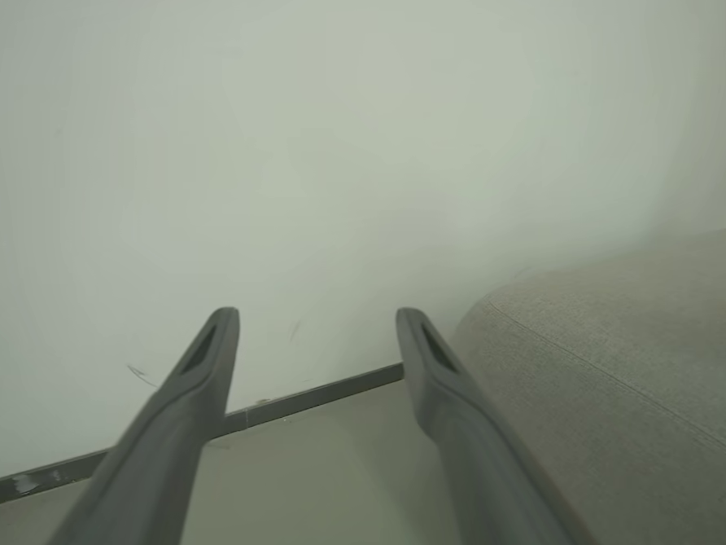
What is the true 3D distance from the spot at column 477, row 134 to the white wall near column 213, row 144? The white wall near column 213, row 144 lies at a distance from the spot at column 477, row 134 of about 19.1 inches.
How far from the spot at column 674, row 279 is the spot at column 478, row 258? The actual distance between the spot at column 478, row 258 and the spot at column 674, row 279 is close to 15.4 inches.
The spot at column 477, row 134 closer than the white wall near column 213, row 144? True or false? False
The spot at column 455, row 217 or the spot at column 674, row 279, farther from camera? Of the spot at column 455, row 217 and the spot at column 674, row 279, the more distant from the viewpoint is the spot at column 455, row 217.
